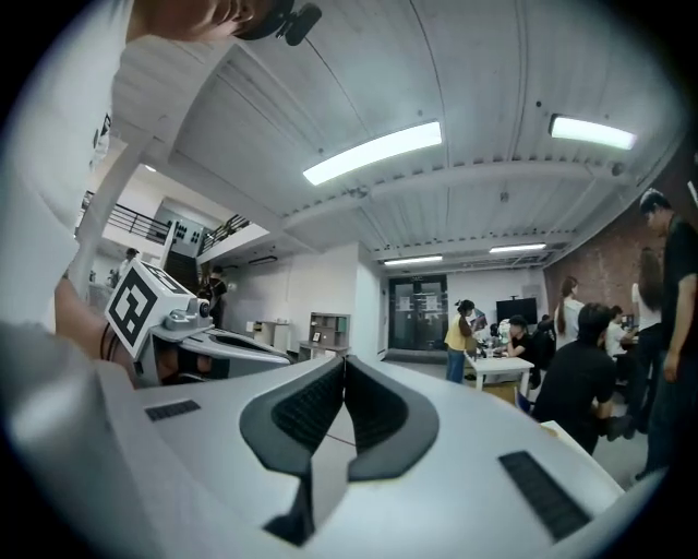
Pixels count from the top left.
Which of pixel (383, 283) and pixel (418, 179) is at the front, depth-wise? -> Pixel (418, 179)
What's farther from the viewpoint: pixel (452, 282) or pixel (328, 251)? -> Pixel (452, 282)
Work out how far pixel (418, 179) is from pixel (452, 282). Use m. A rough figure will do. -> 4.0 m
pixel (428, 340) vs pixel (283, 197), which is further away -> Pixel (428, 340)
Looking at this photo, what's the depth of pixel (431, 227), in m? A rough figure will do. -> 2.9 m
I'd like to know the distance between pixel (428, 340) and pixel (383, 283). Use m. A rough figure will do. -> 2.3 m
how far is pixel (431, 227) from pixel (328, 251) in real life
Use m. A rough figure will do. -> 2.3 m
